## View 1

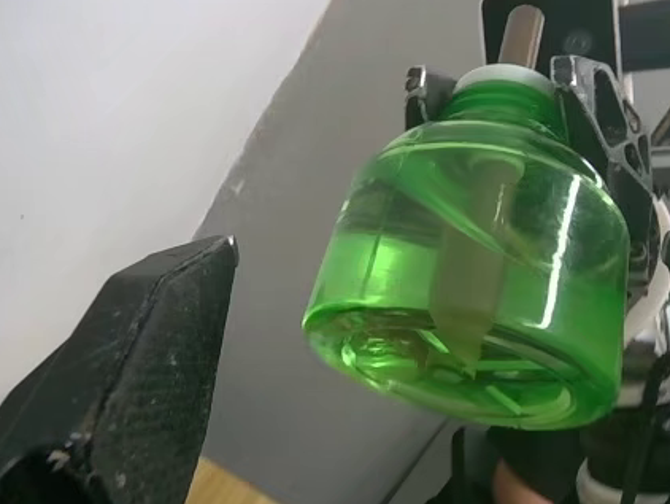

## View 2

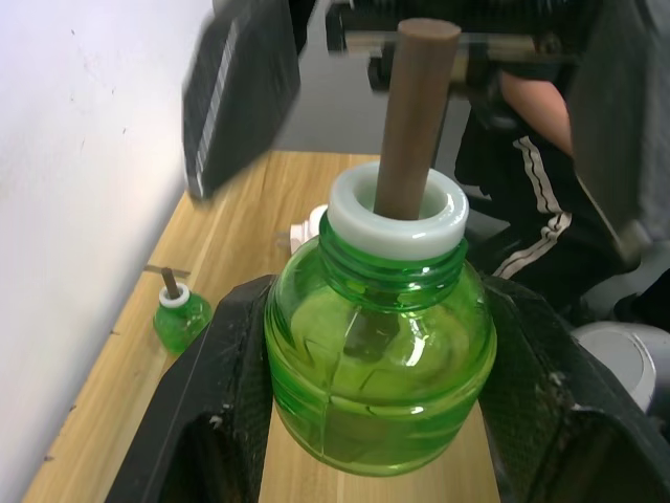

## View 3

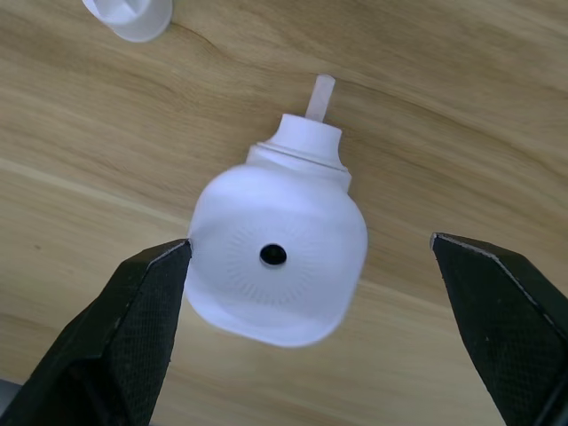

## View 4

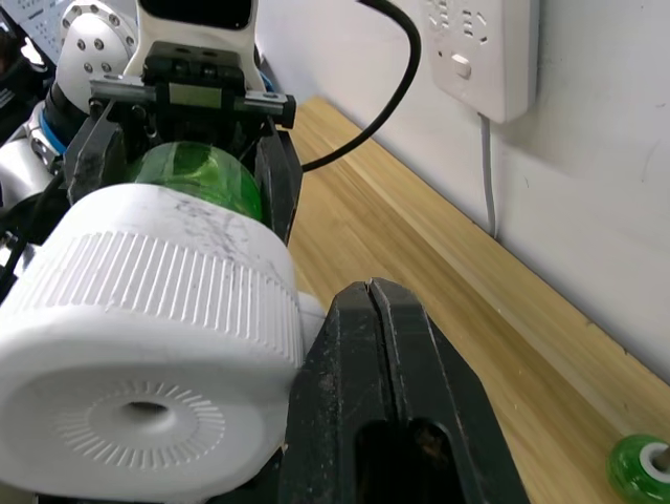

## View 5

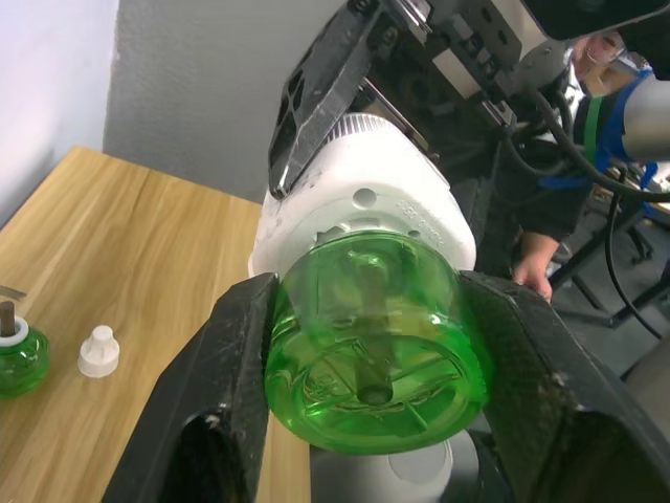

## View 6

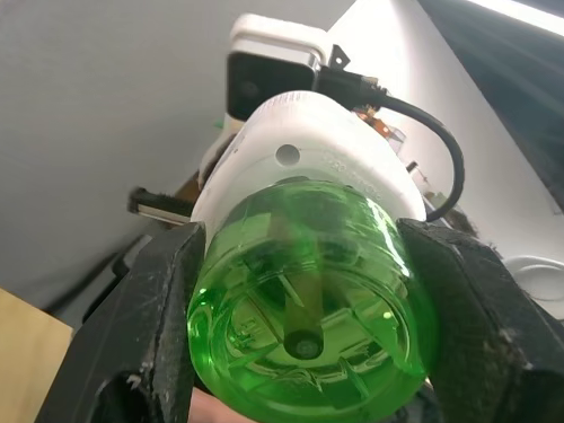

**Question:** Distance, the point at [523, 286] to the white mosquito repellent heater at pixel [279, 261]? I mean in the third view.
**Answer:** 5.9 centimeters

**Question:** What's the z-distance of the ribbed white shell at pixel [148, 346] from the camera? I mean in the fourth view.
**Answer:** 6.4 centimeters

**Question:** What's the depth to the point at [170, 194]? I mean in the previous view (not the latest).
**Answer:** 47.7 centimeters

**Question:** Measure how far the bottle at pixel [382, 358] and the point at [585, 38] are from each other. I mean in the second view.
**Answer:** 7.4 centimeters

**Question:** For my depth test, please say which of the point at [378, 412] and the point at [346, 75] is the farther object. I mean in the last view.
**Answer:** The point at [346, 75]

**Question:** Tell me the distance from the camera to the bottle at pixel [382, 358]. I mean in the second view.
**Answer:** 6.5 centimeters

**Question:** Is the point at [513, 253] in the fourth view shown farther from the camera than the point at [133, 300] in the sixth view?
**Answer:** Yes

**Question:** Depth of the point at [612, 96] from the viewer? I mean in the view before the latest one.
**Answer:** 27.2 centimeters

